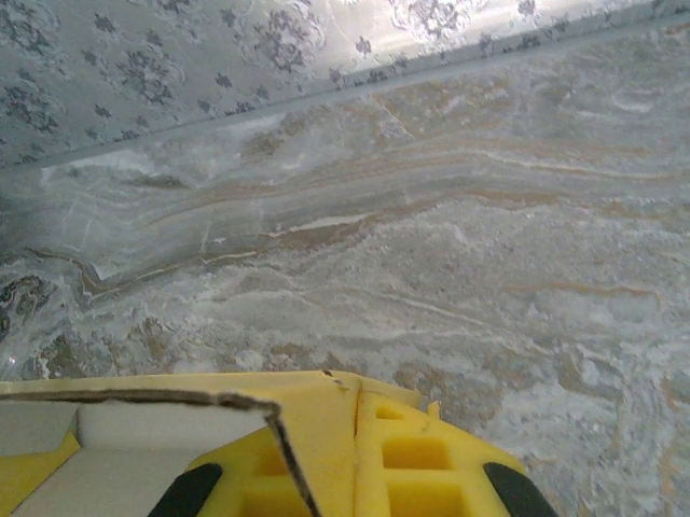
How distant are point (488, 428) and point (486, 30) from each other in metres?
0.270

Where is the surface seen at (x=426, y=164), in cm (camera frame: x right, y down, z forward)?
(5.0, -6.0, 26.5)

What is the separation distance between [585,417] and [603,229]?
96mm

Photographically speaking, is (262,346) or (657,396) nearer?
(657,396)

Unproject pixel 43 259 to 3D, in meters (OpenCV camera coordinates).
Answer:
(-0.228, 0.000, 0.314)

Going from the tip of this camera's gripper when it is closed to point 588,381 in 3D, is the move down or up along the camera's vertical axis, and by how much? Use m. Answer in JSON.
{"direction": "down", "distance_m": 0.019}

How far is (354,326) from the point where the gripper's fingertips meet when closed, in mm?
132

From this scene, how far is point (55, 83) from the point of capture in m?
0.335

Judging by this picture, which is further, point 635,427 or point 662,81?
point 662,81

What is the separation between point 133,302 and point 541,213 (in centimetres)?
25.5

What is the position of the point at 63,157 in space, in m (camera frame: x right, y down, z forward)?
(-0.255, -0.091, 0.376)

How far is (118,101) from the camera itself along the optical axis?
1.151 ft

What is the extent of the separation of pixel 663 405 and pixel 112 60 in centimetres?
40.4

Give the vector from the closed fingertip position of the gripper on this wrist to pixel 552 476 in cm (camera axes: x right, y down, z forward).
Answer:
(8.4, 5.4, 7.9)

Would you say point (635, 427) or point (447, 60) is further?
point (447, 60)

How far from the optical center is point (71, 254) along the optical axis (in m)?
0.309

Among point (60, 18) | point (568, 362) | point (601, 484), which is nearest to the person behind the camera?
point (601, 484)

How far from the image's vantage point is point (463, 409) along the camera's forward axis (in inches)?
7.58

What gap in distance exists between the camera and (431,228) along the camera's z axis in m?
0.242

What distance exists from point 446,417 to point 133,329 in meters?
0.195

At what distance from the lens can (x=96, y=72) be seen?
0.327 m

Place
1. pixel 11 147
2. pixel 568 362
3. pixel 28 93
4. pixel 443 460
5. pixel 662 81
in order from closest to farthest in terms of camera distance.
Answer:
pixel 443 460
pixel 568 362
pixel 662 81
pixel 28 93
pixel 11 147

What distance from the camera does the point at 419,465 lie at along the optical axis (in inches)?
2.87

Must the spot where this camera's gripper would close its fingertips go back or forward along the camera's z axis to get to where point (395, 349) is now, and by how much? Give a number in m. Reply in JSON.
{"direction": "forward", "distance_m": 0.121}

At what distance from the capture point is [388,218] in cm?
25.3

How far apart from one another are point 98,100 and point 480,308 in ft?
1.135

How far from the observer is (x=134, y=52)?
31.3 cm
